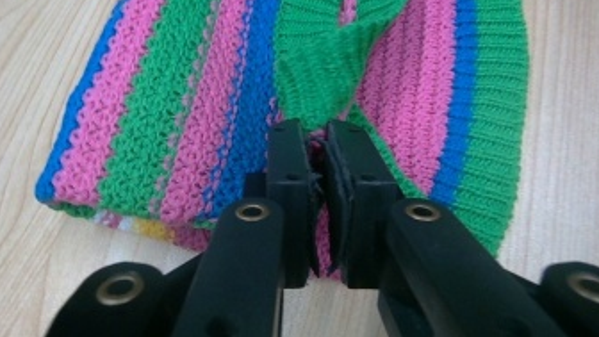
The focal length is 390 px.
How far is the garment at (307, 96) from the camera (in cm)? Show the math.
Actual size ~ 13.7 cm
Edges: (73, 93), (524, 99)
Apparent size = sqrt((524 - 73)**2 + (99 - 93)**2) = 451 px
Depth = focal length * actual size / apparent size = 390 * 13.7 / 451 = 11.8 cm
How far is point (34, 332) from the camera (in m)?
0.126
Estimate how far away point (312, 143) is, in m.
0.105
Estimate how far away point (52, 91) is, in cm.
16.9
